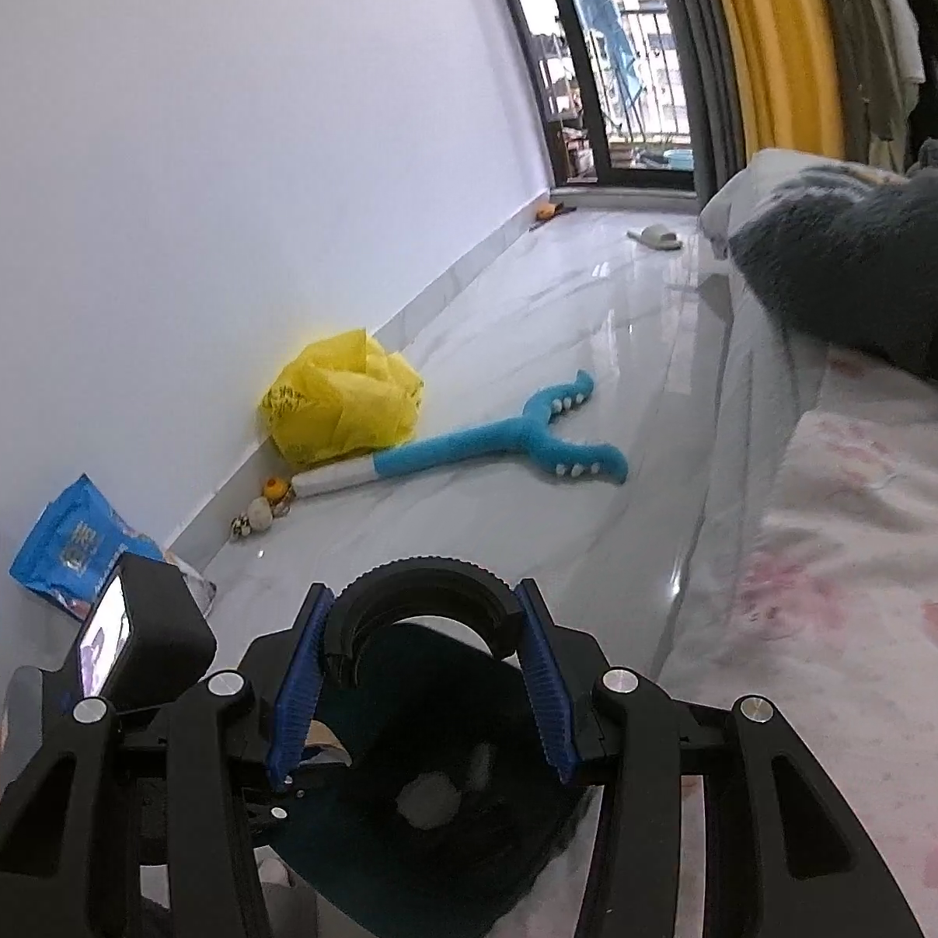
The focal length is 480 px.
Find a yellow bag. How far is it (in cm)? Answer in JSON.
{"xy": [343, 397], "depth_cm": 88.5}
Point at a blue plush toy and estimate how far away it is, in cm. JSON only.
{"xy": [516, 436], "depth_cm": 85.2}
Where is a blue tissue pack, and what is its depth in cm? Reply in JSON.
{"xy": [67, 559], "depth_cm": 58.8}
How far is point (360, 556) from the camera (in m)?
0.805
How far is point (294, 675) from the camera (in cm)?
8.1
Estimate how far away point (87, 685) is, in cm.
12.5
